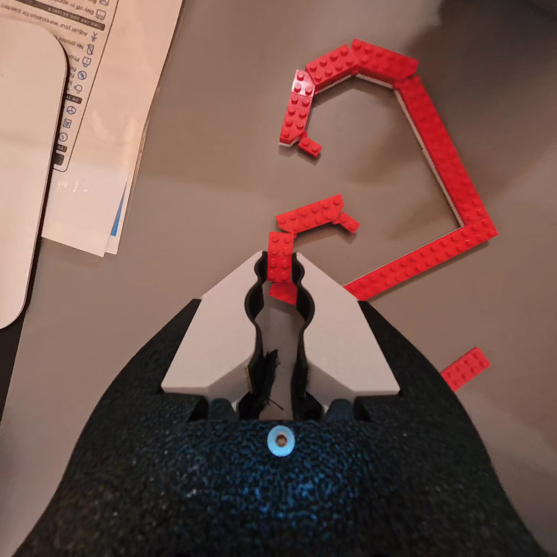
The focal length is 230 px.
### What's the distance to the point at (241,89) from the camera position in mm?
174mm

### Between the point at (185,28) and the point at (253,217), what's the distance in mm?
147mm

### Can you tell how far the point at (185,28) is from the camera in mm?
172mm

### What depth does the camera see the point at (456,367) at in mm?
176mm

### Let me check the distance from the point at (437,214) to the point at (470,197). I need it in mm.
23mm

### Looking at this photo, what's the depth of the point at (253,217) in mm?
176mm

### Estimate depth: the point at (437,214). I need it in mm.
176mm

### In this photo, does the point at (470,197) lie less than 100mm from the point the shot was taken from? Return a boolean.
false

